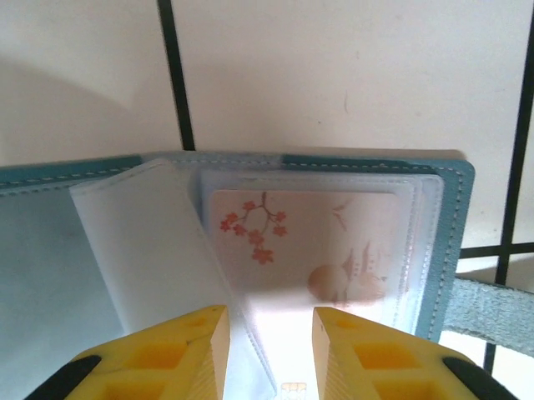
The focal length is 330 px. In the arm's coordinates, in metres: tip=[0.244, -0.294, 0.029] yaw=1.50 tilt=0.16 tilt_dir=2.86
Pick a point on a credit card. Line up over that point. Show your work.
Credit card: at (309, 250)
Going straight down, the gripper lands at: (268, 289)
Gap right in the image ≈ 0.013 m
Gap up in the image ≈ 0.014 m
Image right, in the arm's axes = (cos(yaw), sin(yaw)) = (cos(1.50), sin(1.50)) = (0.071, 0.997)
Image up, in the arm's axes = (-sin(yaw), cos(yaw)) = (-0.997, 0.071)
Move = gap right × image right + gap up × image up = 0.013 × (0.071, 0.997) + 0.014 × (-0.997, 0.071) = (-0.013, 0.014) m
Goal = tip + move = (0.244, -0.294) + (-0.013, 0.014) = (0.231, -0.280) m
Distance to move = √((-0.013)² + 0.014²) = 0.019 m
Lined up already (within 0.02 m)? 0.019 < 0.02, so yes
